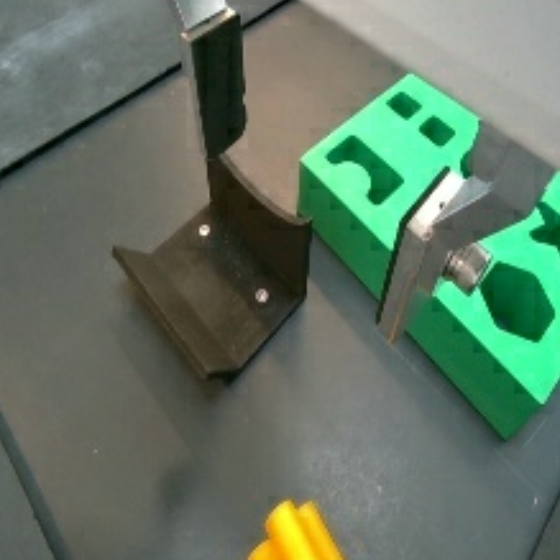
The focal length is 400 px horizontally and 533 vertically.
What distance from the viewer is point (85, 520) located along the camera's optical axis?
26.0 centimetres

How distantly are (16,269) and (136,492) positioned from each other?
0.197 m

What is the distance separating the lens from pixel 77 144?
16.88 inches

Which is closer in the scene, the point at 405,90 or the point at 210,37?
the point at 210,37

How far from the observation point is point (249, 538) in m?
0.257

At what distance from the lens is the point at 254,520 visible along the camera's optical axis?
26.2cm

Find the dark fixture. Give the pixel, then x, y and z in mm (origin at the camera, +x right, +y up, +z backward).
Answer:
(221, 285), at (-50, -3, -340)

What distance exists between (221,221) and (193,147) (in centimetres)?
9.6

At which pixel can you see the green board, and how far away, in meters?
(456, 343), 0.288 meters

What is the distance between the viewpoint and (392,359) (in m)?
0.319

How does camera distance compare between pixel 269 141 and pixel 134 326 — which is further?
pixel 269 141

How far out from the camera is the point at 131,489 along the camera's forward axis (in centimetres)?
27.0

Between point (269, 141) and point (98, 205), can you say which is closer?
point (98, 205)

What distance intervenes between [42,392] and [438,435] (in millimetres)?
299

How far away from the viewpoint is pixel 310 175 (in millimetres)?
347

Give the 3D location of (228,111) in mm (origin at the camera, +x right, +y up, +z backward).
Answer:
(-20, 49, -156)

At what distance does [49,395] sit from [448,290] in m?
0.303

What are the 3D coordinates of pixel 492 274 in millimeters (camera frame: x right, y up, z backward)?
(167, 3, -311)

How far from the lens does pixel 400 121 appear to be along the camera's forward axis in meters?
0.377
